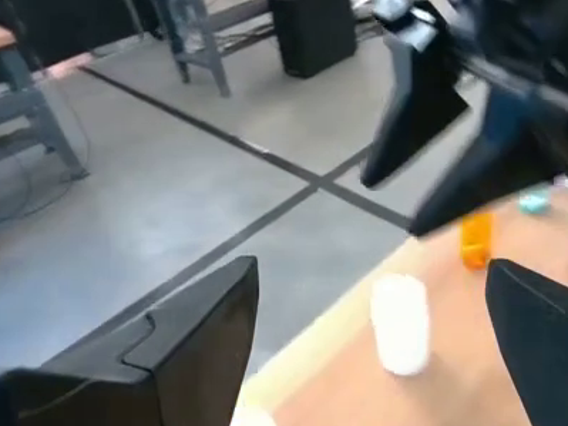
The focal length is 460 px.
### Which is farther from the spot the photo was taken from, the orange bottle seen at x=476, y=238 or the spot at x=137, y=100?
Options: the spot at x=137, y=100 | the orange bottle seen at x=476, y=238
the spot at x=137, y=100

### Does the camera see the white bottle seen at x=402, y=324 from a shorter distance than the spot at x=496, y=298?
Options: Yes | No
No

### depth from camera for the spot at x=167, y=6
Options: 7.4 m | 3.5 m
3.5 m

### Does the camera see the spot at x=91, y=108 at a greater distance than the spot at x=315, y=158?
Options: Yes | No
Yes

